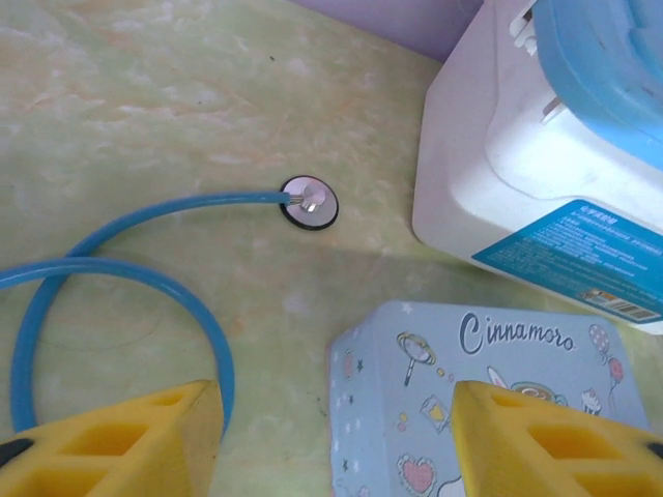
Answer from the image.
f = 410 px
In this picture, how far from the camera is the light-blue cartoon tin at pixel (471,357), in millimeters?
About 208 millimeters
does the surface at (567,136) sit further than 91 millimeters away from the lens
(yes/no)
Yes
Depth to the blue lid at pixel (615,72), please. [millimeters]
About 164 millimeters
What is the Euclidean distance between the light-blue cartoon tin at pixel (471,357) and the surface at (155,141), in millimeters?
About 243 millimeters
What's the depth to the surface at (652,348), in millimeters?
About 379 millimeters
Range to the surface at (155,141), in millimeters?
About 279 millimeters
